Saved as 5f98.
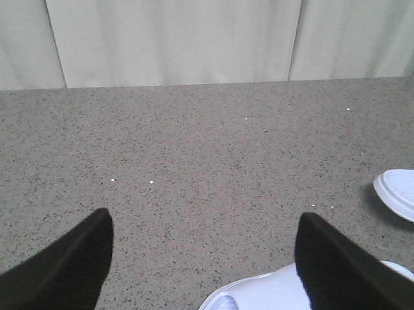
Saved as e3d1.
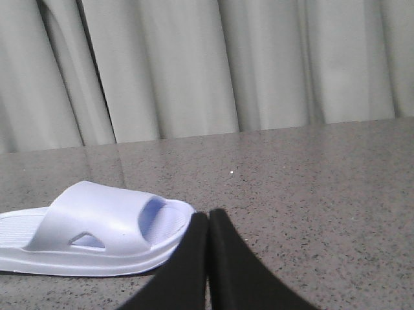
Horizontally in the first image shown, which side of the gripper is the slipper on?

right

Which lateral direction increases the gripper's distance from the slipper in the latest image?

right

